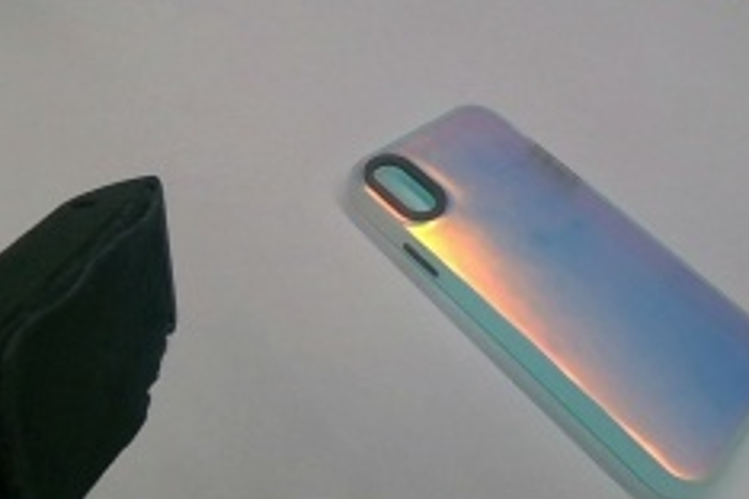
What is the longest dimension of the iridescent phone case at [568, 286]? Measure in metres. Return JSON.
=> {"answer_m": 0.142}
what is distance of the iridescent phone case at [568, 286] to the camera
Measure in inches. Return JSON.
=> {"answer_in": 8.7}
